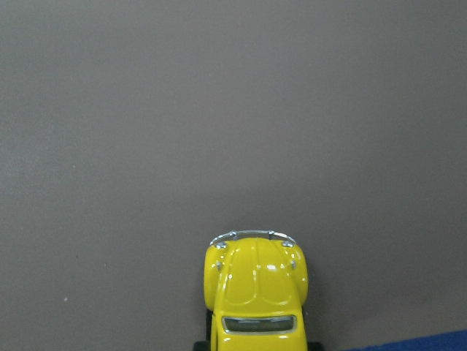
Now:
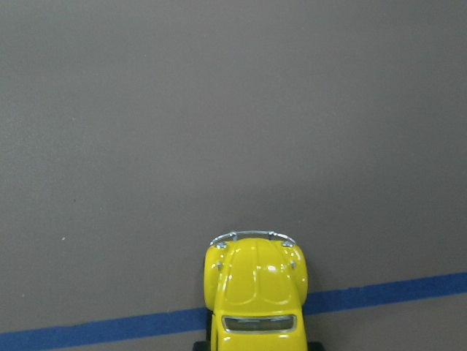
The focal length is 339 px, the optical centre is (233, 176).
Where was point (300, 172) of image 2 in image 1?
[312, 220]
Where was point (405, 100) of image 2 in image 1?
[417, 140]
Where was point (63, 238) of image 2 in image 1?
[66, 297]
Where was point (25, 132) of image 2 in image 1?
[24, 181]
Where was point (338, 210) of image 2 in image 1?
[353, 261]
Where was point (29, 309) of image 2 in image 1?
out of view
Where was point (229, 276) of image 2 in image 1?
moved
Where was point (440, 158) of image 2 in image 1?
[455, 202]
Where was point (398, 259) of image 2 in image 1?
[416, 312]
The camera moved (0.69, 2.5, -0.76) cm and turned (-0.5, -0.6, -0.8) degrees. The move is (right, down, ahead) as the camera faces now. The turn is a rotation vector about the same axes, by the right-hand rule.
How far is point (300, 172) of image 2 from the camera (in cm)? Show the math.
Same point in image 1: (312, 220)
Lens distortion: small
Corrected for the turn = (312, 220) rotated by (0.5, 0.6, 0.8) degrees = (315, 218)
Parallax in y = 218 - 172 = 46 px
Pixels from centre = 218 - 176 = 42 px
Depth = (focal length * move down - pixels from centre * move ahead) / parallax = (339 * 2.5 - 42 * (-0.76)) / 46 = (847.5 - (-31.92)) / 46 = 879.42 / 46 = 19.1 cm
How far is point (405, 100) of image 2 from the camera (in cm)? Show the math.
Same point in image 1: (417, 140)
Lens distortion: small
Corrected for the turn = (417, 140) rotated by (0.5, 0.6, 0.8) degrees = (422, 139)
Parallax in y = 139 - 100 = 39 px
Pixels from centre = 139 - 176 = -37 px
Depth = (focal length * move down - pixels from centre * move ahead) / parallax = (339 * 2.5 - (-37) * (-0.76)) / 39 = (847.5 - 28.12) / 39 = 819.38 / 39 = 21.0 cm
